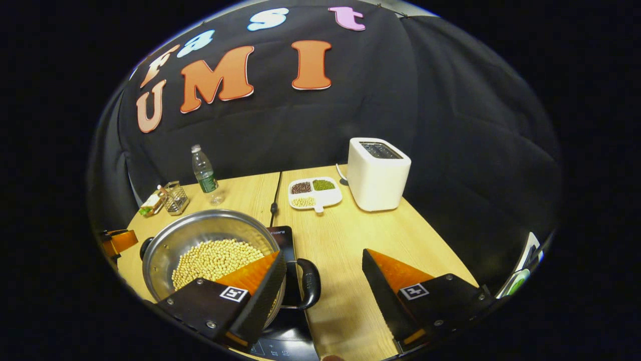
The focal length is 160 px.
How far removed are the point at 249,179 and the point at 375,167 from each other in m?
0.489

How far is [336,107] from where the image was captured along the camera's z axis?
61.9 cm

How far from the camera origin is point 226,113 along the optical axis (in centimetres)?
52.7

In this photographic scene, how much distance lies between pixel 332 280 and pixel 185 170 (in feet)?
2.837

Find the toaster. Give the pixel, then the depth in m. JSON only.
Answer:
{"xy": [378, 173], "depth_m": 0.341}

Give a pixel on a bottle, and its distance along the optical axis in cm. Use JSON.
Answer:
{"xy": [204, 175], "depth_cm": 40.2}

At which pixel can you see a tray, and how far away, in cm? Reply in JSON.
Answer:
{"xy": [314, 193], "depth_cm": 47.5}

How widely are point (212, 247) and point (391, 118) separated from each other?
2.869ft

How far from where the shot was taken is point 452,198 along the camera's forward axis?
0.592 metres

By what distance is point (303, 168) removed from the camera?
756mm

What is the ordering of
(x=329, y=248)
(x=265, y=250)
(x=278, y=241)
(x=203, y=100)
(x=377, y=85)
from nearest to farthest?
(x=265, y=250) < (x=278, y=241) < (x=329, y=248) < (x=203, y=100) < (x=377, y=85)

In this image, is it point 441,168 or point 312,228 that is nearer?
point 312,228

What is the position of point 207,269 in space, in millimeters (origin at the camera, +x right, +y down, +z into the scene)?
(-193, 165, 182)

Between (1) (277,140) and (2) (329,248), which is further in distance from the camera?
(1) (277,140)

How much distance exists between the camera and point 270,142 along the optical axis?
25.68 inches

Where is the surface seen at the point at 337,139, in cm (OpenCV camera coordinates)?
(7.6, -23.5, 70.5)

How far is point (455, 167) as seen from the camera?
0.551 metres

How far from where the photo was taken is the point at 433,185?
69.5 cm

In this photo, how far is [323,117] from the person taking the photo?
63.6cm

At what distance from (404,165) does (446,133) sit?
51.6 cm
